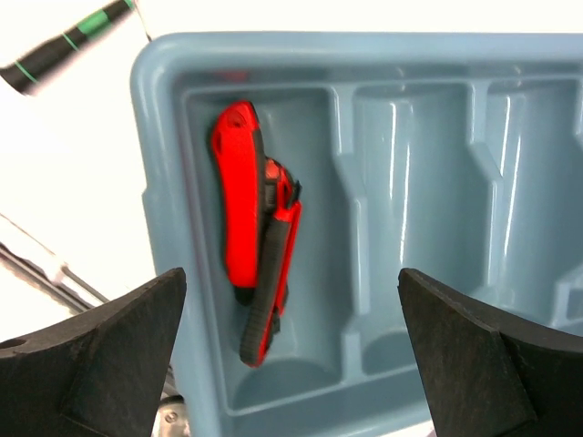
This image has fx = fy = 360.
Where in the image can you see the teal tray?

(155, 137)

